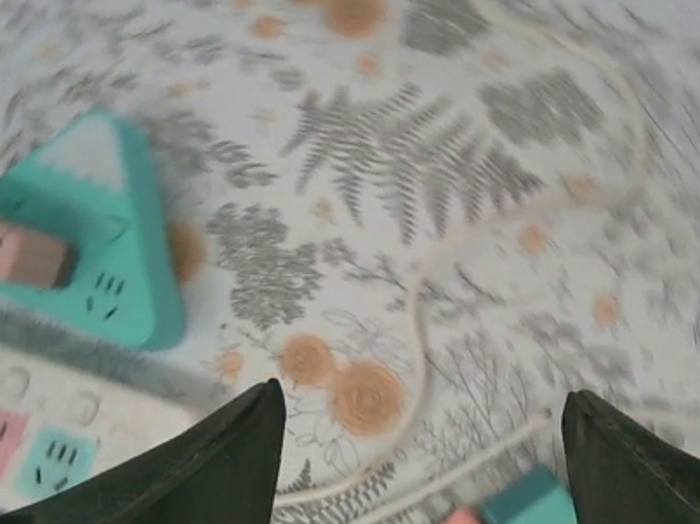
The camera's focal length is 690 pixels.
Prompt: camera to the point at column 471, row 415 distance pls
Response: 35.9 centimetres

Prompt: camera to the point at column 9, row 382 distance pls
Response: 37.8 centimetres

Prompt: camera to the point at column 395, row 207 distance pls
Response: 40.8 centimetres

